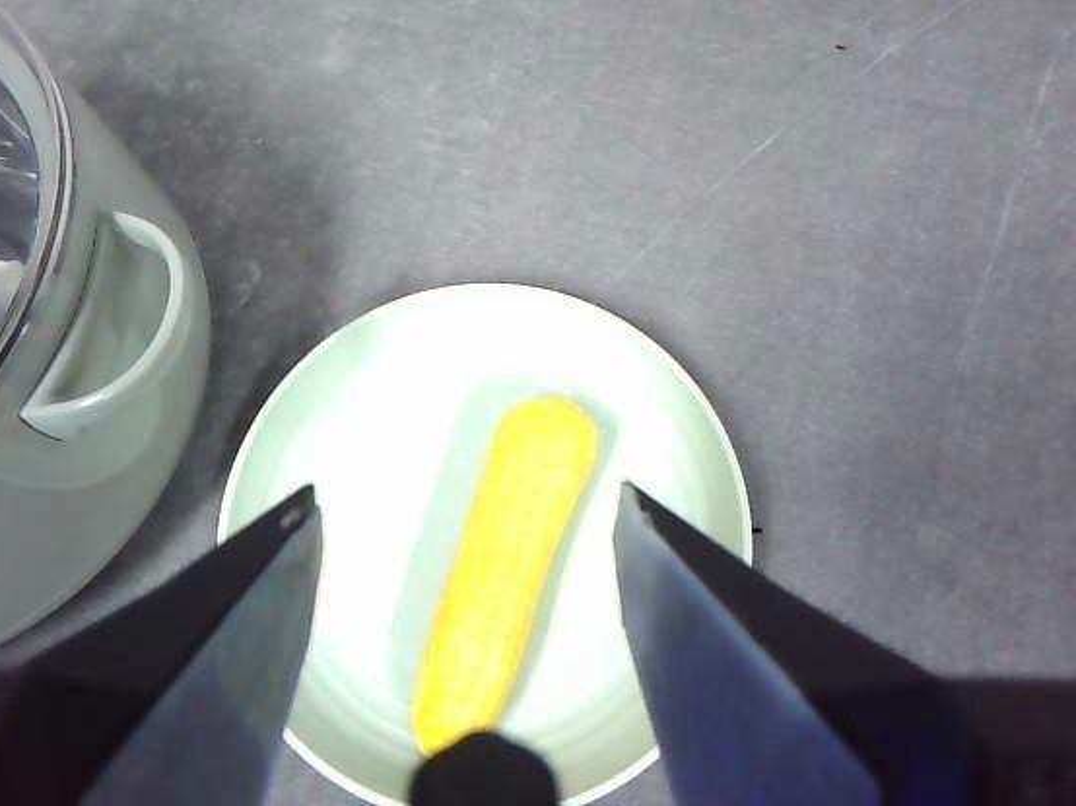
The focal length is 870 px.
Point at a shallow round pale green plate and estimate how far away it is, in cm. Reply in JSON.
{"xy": [383, 418], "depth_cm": 36.9}
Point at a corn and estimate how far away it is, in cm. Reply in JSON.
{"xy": [542, 447], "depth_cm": 32.3}
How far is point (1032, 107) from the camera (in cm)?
40.5
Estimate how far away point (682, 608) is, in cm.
10.1
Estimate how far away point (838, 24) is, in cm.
43.6
